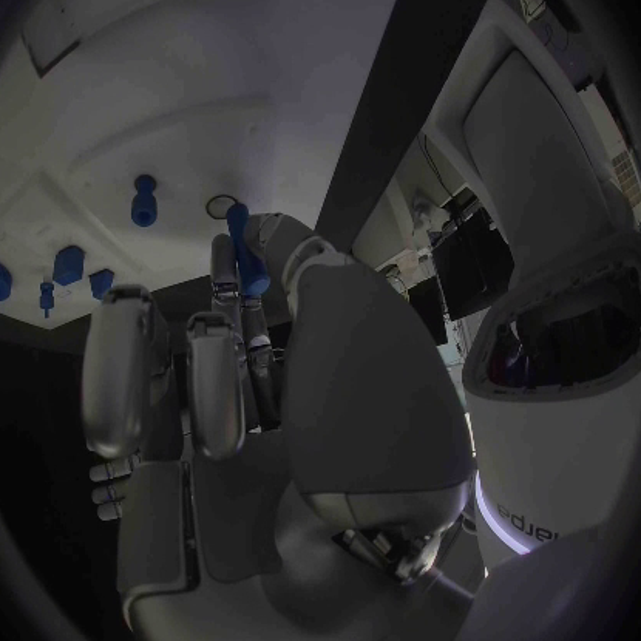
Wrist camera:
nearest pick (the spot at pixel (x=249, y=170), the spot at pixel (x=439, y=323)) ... the spot at pixel (x=249, y=170)
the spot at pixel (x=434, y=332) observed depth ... 1177 millimetres
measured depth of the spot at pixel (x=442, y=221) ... 915 millimetres
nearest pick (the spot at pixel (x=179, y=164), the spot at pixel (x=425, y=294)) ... the spot at pixel (x=179, y=164)
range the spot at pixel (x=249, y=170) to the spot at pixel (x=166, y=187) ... 49 millimetres
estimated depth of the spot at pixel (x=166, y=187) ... 84 millimetres
